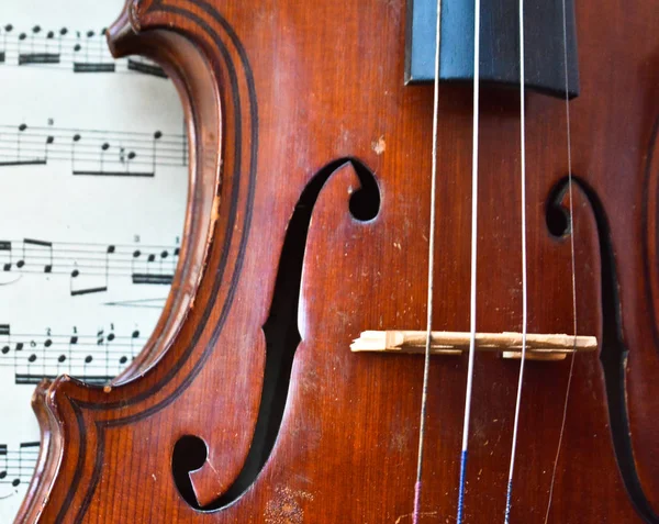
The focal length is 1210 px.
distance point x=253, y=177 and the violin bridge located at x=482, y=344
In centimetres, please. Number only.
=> 6.0
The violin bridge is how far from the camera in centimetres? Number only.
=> 24.1
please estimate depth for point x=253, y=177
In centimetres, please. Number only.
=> 25.5
